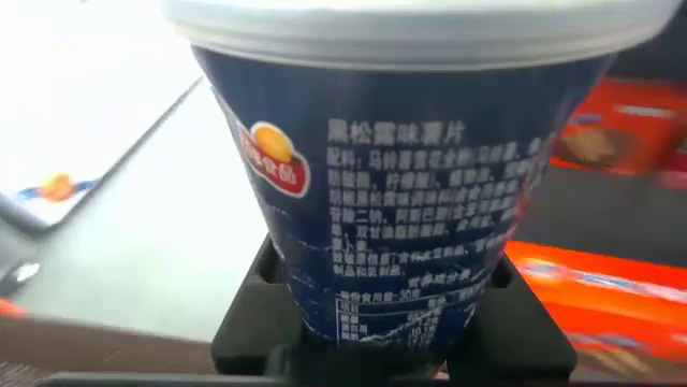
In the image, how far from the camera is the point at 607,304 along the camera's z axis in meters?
0.210

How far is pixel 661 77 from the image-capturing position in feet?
1.083

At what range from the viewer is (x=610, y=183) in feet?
1.282

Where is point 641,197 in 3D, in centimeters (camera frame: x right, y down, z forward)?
(31.5, 0.1, 37.9)

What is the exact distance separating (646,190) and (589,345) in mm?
245

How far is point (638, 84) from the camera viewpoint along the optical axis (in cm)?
33.3

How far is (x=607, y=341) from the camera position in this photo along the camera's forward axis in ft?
0.739

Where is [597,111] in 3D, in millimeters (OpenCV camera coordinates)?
(239, -82, 339)

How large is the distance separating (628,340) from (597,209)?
0.198 m

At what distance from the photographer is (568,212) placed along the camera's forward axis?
1.242 feet

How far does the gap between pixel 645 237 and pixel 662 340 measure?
0.191 meters

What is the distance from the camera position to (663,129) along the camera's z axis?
0.330 metres

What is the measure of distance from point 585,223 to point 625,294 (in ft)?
0.592

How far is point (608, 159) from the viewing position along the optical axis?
0.370 m

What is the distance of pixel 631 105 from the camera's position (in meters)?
0.329

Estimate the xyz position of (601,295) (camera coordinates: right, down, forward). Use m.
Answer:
(0.152, 0.059, 0.211)
